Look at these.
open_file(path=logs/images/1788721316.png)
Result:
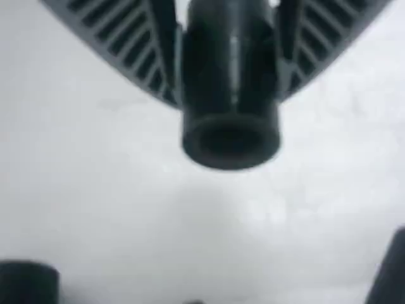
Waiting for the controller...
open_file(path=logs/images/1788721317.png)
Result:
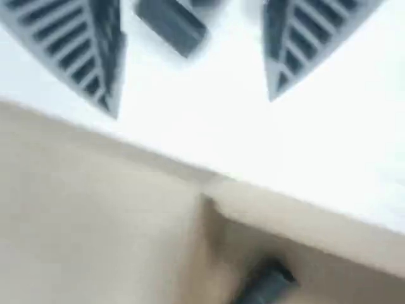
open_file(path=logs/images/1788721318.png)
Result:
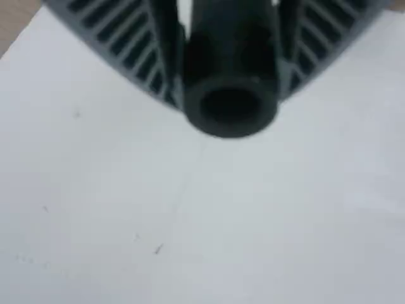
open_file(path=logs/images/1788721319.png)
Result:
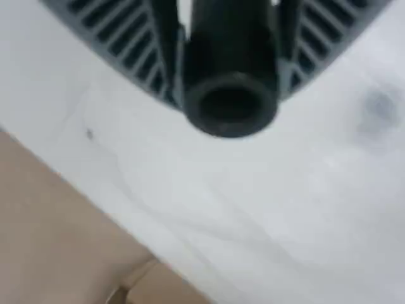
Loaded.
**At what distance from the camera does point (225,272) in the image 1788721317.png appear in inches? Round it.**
Around 11 in

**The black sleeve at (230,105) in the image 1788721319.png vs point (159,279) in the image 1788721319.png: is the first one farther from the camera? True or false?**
False

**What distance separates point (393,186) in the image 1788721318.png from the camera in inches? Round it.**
Around 10 in

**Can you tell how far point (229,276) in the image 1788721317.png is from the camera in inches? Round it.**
Around 11 in

